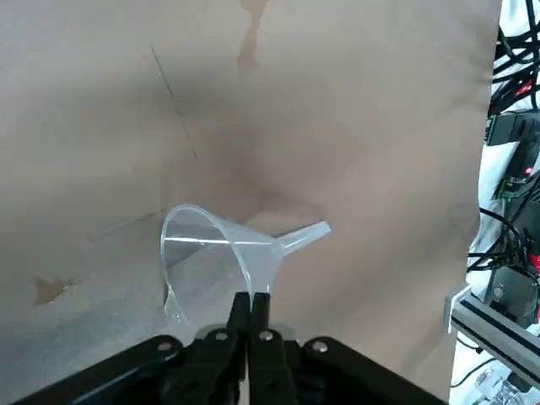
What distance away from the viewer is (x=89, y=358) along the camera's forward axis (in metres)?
0.218

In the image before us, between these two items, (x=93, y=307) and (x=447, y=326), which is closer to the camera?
(x=93, y=307)

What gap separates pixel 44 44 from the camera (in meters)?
0.146

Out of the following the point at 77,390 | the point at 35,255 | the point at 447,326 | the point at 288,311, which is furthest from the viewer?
the point at 447,326

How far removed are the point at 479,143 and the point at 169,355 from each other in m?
0.371

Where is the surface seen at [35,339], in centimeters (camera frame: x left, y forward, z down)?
(14.2, 19.6, 8.0)

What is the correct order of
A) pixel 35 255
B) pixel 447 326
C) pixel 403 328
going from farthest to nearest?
1. pixel 447 326
2. pixel 403 328
3. pixel 35 255

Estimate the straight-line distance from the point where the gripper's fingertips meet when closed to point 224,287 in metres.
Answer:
0.095

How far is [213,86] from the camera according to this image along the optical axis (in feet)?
0.623

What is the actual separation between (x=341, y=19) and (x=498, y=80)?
0.205 meters

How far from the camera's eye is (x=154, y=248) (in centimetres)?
21.1

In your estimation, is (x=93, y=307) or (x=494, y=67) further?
(x=494, y=67)

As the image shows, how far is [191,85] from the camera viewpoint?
18.4 centimetres

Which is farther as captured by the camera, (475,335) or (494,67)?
(475,335)

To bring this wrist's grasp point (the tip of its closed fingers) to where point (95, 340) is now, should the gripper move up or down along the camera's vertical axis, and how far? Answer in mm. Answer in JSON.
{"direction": "down", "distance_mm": 38}

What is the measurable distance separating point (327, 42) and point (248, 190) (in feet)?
0.366

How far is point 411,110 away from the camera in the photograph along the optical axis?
0.911 feet

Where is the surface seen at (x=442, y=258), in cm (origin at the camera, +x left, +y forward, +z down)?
(-21.3, 40.5, 6.4)

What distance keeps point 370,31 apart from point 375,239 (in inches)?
7.26

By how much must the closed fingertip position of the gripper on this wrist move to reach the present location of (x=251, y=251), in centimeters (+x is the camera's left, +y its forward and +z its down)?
(0.3, 2.8, -2.6)

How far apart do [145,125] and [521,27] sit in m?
0.361

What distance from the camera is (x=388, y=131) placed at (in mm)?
274

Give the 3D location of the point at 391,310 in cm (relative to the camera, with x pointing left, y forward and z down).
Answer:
(-14.4, 39.2, 12.5)

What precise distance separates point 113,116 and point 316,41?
0.437 feet

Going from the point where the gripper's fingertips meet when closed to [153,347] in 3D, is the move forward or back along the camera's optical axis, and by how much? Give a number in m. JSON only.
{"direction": "back", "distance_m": 0.052}

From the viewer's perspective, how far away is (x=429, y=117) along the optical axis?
0.962 ft

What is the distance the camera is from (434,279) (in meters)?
0.418
